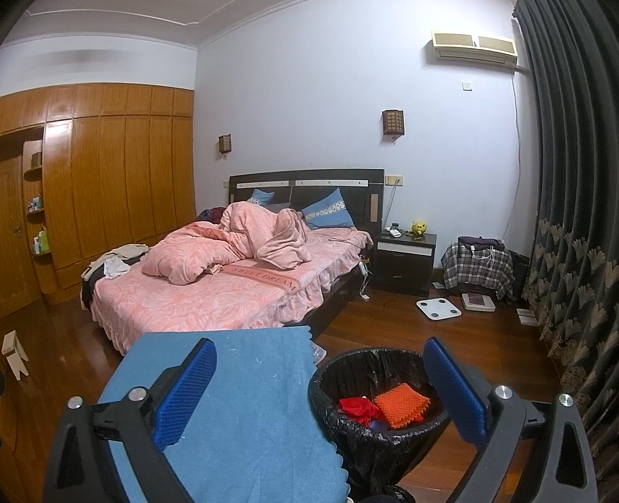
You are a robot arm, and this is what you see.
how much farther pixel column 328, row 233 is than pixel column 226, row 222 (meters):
0.42
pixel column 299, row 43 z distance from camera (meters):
2.31
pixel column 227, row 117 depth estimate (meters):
3.05
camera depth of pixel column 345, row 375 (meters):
0.62
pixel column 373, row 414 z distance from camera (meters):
0.52
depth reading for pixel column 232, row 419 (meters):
0.45
